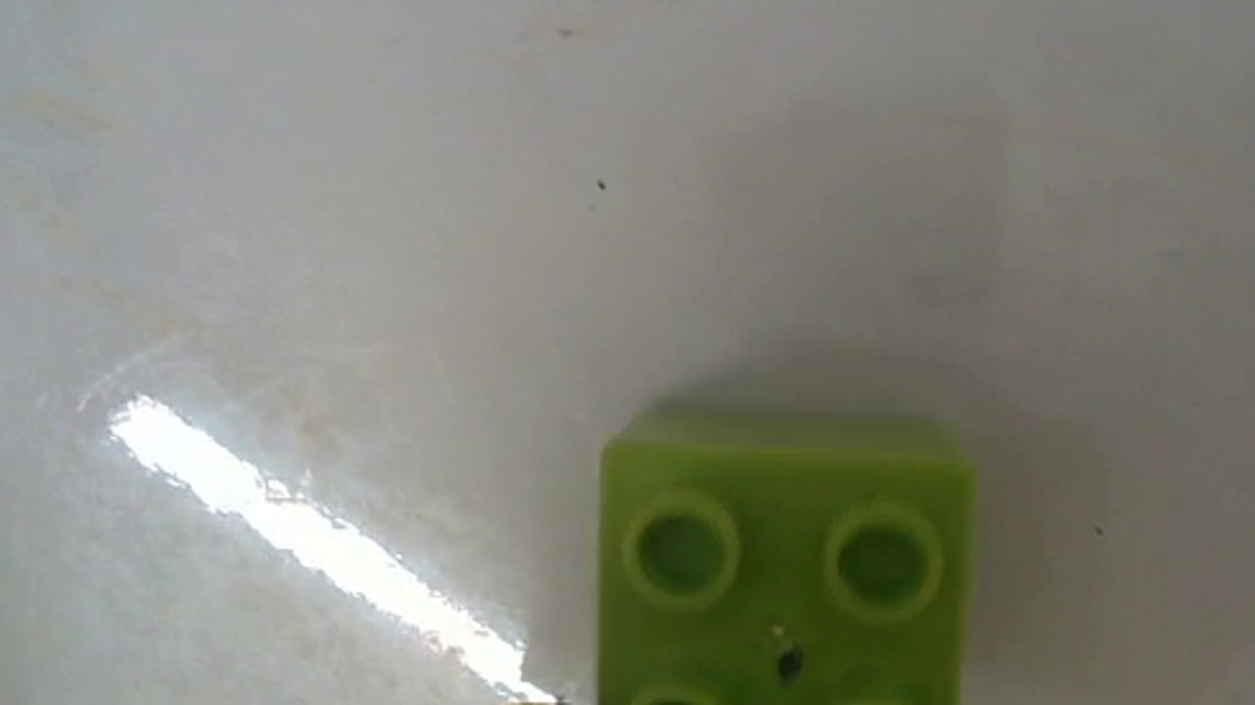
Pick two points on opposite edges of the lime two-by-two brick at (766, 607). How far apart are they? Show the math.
Actual size ≈ 3.1 cm
Edges: (599, 600), (967, 616)
Size in pixels = √((967 - 599)² + (616 - 600)²) = 368 px
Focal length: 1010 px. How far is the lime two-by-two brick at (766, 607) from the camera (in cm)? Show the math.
Distance = focal length × actual size / size in pixels = 1010 × 3.1 / 368 = 8.5 cm
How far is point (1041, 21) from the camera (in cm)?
9.2
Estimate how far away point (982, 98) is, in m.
0.09
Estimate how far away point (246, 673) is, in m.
0.11
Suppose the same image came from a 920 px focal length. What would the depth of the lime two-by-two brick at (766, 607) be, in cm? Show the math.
Distance = focal length × actual size / size in pixels = 920 × 3.1 / 368 = 7.8 cm
